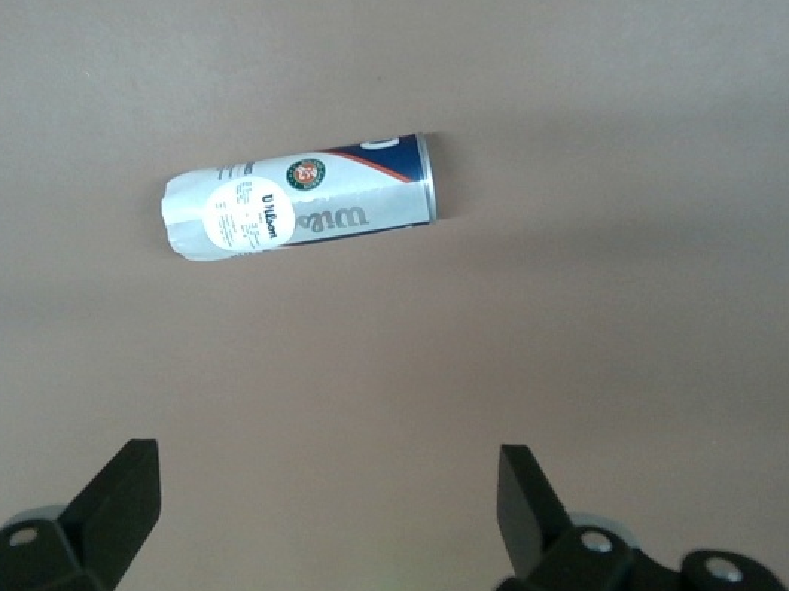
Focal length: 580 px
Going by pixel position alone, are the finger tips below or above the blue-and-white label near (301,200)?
below
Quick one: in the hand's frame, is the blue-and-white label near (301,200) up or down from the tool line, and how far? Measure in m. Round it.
0.08 metres up
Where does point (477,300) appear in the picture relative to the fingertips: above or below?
above
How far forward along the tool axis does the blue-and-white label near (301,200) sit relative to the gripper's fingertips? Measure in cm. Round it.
28 centimetres
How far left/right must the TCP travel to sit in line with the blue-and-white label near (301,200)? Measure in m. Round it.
0.04 metres left
